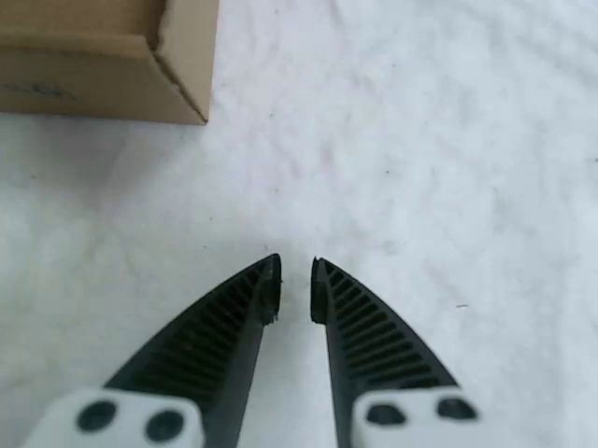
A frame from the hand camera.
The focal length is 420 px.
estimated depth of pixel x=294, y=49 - 7.2 inches
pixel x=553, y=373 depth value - 6.9 inches
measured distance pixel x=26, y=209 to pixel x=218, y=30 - 4.3 inches
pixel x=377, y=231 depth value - 7.0 inches
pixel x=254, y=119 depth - 7.1 inches
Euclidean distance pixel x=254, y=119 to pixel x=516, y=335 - 5.6 inches
